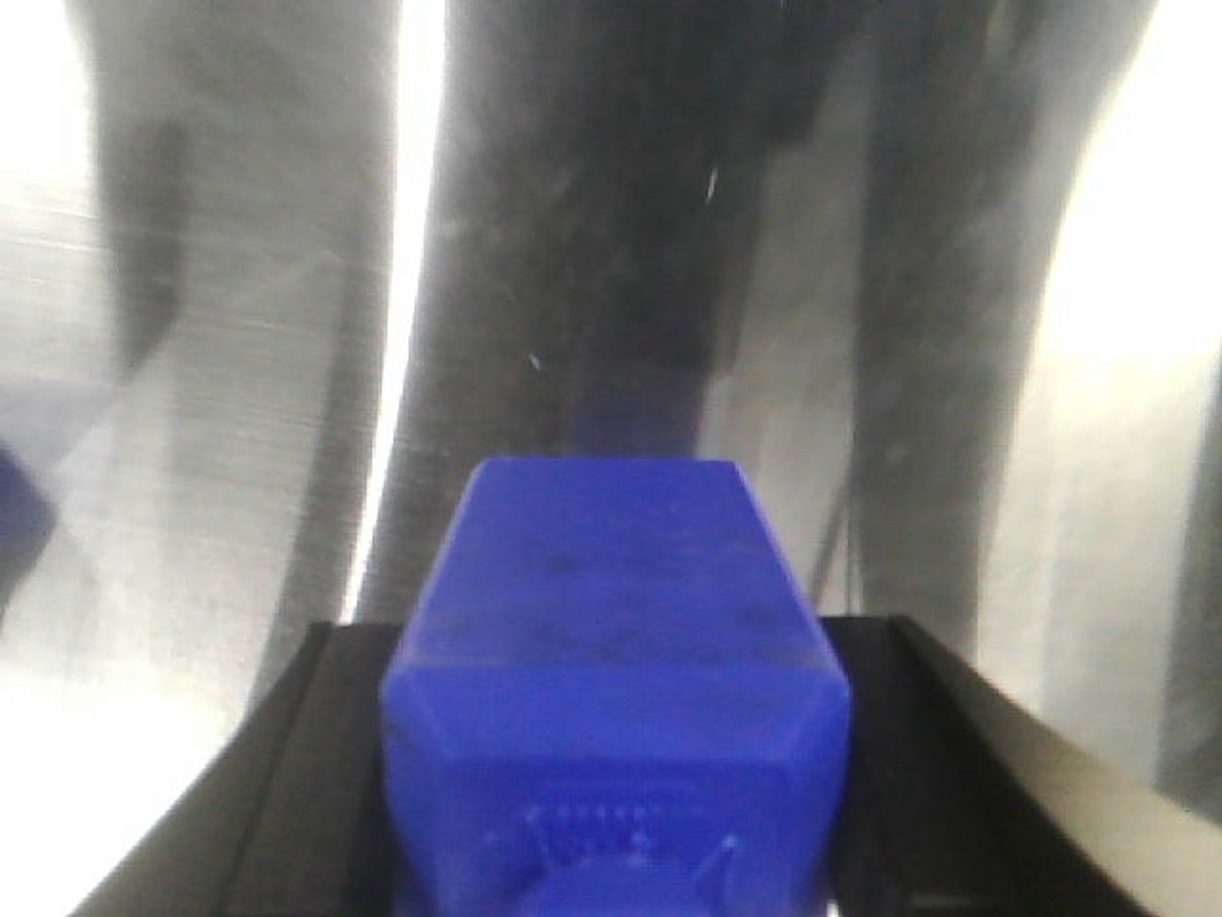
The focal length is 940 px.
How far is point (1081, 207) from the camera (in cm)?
20.7
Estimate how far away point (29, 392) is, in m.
0.229
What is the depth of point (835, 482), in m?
0.215
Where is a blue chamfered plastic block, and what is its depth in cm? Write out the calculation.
Location: (617, 688)
Edges: (382, 687), (846, 687)
Span in pixels = 846 - 382 = 464 px
Actual span: about 4.0 cm
Depth = focal length * actual span / span in pixels = 940 * 4.0 / 464 = 8.1 cm
